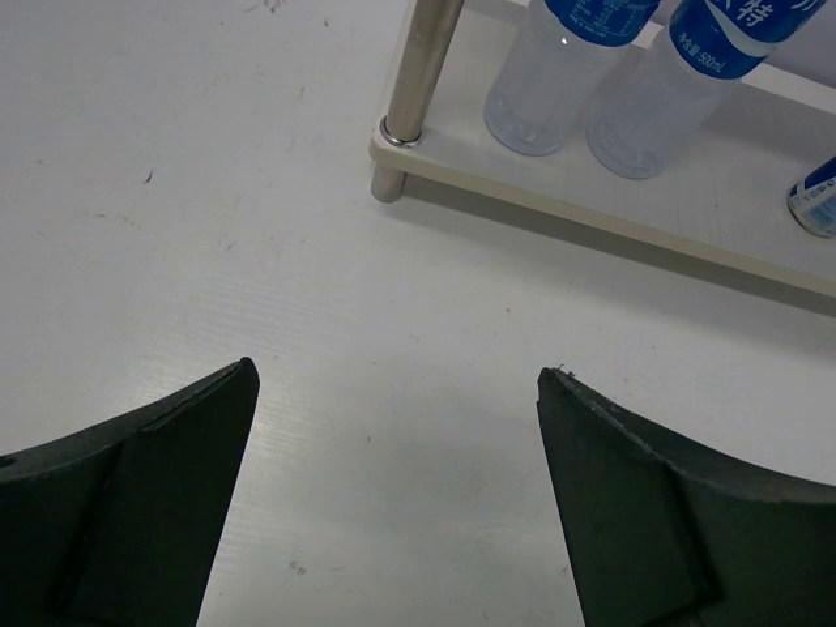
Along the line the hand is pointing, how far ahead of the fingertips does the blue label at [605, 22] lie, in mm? Around 212 millimetres
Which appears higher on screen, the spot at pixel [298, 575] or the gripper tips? The gripper tips
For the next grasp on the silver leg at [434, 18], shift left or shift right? Right
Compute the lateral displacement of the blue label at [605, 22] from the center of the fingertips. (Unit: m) Right by 0.104 metres
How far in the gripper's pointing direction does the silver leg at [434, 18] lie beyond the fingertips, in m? Around 0.205 metres
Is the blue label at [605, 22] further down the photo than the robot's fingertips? No
